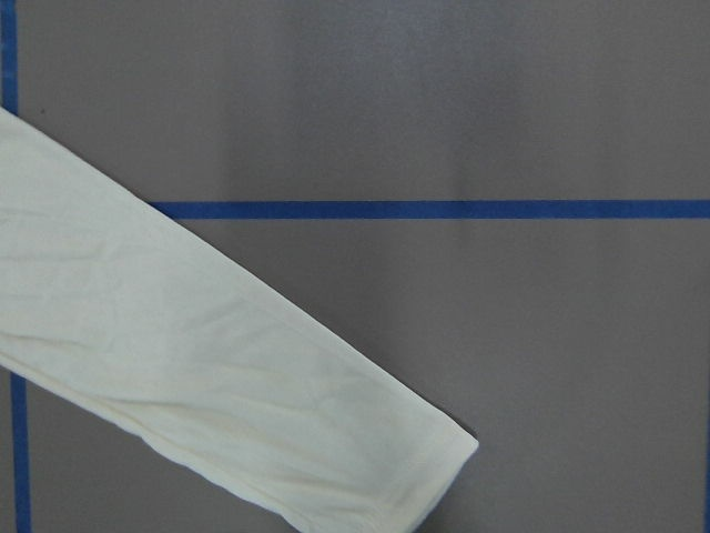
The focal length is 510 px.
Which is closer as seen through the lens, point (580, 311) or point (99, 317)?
point (580, 311)

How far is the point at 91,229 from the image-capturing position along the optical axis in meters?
0.299

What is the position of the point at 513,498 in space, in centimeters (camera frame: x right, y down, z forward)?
(8.9, 13.2, 29.1)

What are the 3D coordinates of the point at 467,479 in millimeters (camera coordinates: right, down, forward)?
(63, 122, 292)

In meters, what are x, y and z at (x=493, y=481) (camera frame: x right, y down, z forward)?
(0.078, 0.123, 0.291)

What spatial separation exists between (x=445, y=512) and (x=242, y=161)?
232 millimetres

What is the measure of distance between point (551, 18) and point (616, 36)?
1.37 inches

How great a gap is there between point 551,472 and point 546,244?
5.04 inches

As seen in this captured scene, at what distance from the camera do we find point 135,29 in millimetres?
290

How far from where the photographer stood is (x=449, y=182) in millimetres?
282

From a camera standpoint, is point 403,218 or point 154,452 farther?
point 154,452

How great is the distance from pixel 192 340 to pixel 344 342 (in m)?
0.089

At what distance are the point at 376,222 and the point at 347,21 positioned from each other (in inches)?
4.36

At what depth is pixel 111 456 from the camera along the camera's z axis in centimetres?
30.8

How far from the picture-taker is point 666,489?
0.283 meters

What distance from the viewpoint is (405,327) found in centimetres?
28.9

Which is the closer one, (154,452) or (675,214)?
(675,214)

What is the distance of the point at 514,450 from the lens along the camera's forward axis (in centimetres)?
28.9

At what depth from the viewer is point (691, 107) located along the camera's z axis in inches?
10.59

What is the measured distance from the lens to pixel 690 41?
10.51 inches

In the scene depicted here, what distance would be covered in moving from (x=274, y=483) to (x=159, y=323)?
0.377ft
